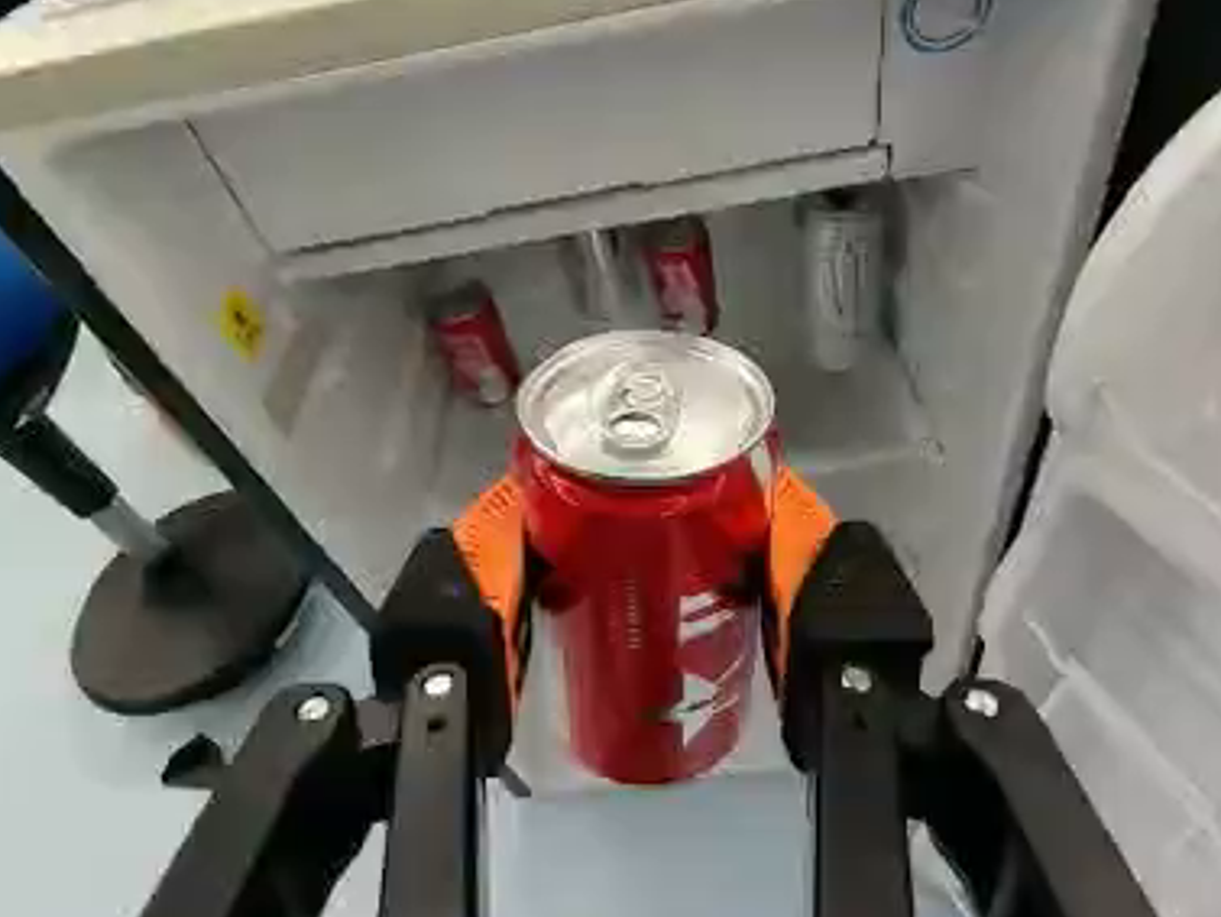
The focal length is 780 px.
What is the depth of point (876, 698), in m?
0.125
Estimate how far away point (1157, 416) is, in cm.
26.3
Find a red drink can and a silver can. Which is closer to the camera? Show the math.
Red drink can: at (649, 448), depth: about 17.0 cm
Silver can: at (843, 225), depth: about 55.8 cm
Compare the depths: 17.0 < 55.8
Answer: red drink can
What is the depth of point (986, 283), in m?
0.426
